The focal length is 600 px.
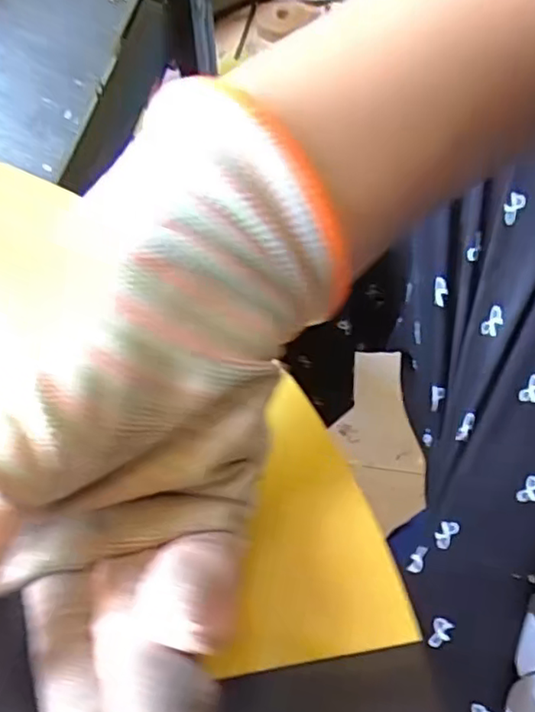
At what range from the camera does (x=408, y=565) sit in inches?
13.87

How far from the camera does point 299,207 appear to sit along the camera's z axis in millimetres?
153

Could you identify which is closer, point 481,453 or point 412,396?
point 481,453

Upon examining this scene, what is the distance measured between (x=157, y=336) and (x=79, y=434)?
27 mm

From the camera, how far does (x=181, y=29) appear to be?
84.3 cm

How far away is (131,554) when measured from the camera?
14.4 centimetres

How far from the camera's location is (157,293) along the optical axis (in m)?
0.135

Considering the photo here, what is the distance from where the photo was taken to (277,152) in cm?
15.1

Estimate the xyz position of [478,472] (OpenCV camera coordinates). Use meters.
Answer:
(0.123, 0.071, 0.351)

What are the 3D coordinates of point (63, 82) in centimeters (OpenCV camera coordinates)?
(-11.3, -14.3, 37.2)

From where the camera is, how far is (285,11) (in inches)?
68.11

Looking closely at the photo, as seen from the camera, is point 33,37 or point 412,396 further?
point 412,396

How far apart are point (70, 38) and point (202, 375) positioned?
1.080 ft

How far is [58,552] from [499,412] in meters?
0.285

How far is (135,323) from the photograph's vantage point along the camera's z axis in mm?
131

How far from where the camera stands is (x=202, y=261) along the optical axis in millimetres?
142

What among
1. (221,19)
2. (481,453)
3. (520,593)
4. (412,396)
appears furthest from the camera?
(221,19)

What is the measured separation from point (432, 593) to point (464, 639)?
31 millimetres

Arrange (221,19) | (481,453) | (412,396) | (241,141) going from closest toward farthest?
(241,141)
(481,453)
(412,396)
(221,19)

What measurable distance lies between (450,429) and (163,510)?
0.858 ft

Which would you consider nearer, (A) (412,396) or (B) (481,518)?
(B) (481,518)

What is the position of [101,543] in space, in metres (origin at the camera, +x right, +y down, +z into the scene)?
(-0.042, 0.048, 0.145)

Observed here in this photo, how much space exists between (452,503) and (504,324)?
0.357 feet
